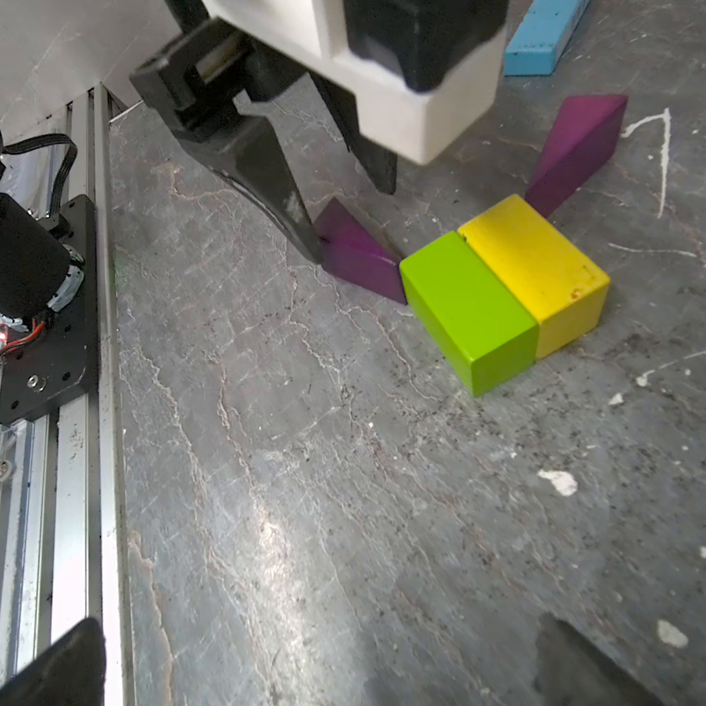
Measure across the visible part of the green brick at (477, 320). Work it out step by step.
True size ~ 6.5 cm
Edge pixels: (426, 246), (515, 375)
Size in the image = sqrt((515 - 426)**2 + (375 - 246)**2) = 157 px
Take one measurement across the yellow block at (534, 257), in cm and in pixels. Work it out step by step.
True size ~ 6.4 cm
Edge pixels: (500, 202), (583, 334)
Size in the image = sqrt((583 - 500)**2 + (334 - 202)**2) = 156 px
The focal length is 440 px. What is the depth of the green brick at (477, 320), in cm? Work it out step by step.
Distance from the camera = focal length * true size / size in the image = 440 * 6.5 / 157 = 18.2 cm
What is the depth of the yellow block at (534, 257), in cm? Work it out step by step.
Distance from the camera = focal length * true size / size in the image = 440 * 6.4 / 156 = 18.1 cm
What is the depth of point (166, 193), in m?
0.349
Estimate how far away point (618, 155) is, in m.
0.219
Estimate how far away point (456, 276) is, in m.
0.183
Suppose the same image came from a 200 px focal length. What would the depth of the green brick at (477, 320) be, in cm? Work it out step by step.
Distance from the camera = focal length * true size / size in the image = 200 * 6.5 / 157 = 8.3 cm
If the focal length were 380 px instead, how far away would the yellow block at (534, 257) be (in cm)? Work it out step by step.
Distance from the camera = focal length * true size / size in the image = 380 * 6.4 / 156 = 15.6 cm
